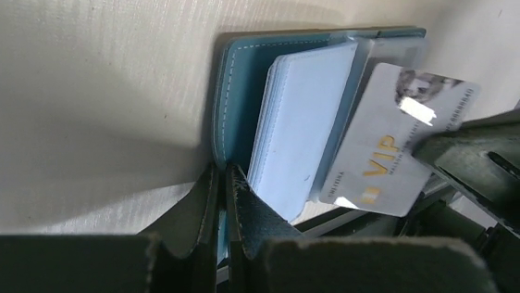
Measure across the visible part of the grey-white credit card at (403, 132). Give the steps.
Real size: about 8.2 cm
Edge pixels: (369, 211), (429, 73)
Apparent size = sqrt((429 - 369)^2 + (211 - 73)^2) = 150 px
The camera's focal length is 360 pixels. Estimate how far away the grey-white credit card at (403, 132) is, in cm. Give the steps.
Depth = focal length * real size / apparent size = 360 * 8.2 / 150 = 19.7 cm
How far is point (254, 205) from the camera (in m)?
0.097
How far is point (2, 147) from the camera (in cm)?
9.2
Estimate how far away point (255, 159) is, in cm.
14.0
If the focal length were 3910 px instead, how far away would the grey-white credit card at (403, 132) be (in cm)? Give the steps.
Depth = focal length * real size / apparent size = 3910 * 8.2 / 150 = 213.7 cm
